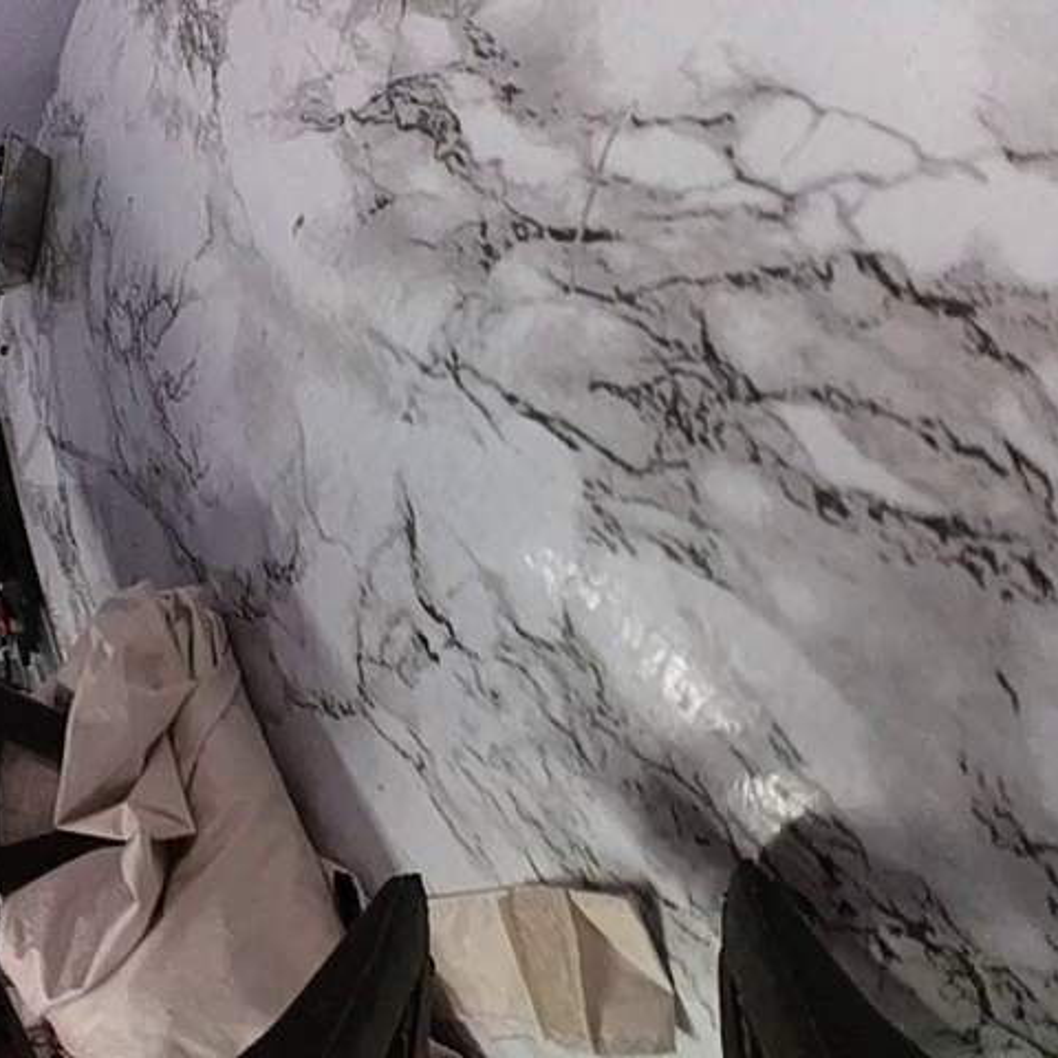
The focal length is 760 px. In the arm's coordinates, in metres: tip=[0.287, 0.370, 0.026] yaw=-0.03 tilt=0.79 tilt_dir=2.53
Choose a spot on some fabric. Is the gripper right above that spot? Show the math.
Fabric: pixel (168, 946)
Where the gripper would land: (643, 865)
Error right in the picture ≈ -0.085 m
Error up in the picture ≈ -0.038 m
Picture right, in the arm's axes = (cos(yaw), sin(yaw)) = (cos(-0.03), sin(-0.03)) = (1.000, -0.030)
Picture up, in the arm's axes = (-sin(yaw), cos(yaw)) = (0.030, 1.000)
Move = error right × picture right + error up × picture up = -0.085 × (1.000, -0.030) + (-0.038) × (0.030, 1.000) = (-0.086, -0.035) m
Target = tip + move = (0.287, 0.370) + (-0.086, -0.035) = (0.201, 0.335) m
Length of the move = √((-0.086)² + (-0.035)²) = 0.093 m
Lined up (within 0.02 m)? 0.093 ≥ 0.02, so no
